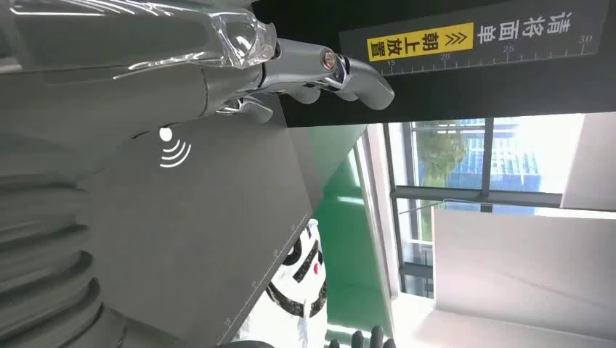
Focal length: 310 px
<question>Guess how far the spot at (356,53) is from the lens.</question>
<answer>Approx. 31.8 centimeters.</answer>
